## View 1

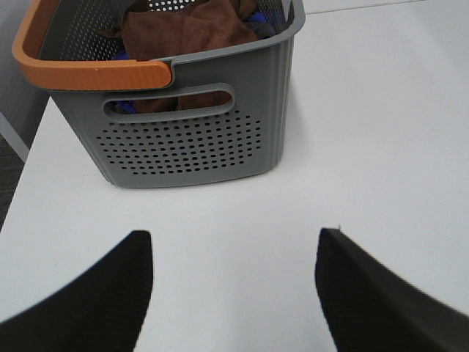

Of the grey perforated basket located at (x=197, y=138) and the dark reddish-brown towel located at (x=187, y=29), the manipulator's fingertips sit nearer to the grey perforated basket.
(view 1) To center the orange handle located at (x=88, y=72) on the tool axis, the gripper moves 4.5 inches to the left and 1.3 inches up.
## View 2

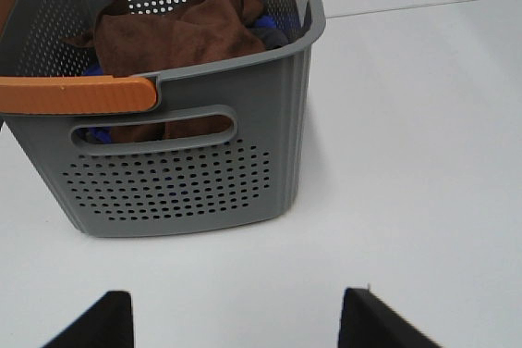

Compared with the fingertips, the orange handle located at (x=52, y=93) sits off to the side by 4.5 inches to the left.
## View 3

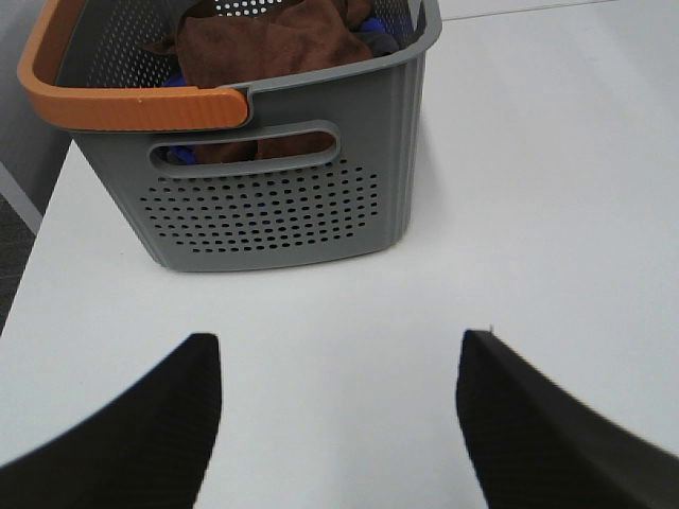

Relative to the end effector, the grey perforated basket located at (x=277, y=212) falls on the left.
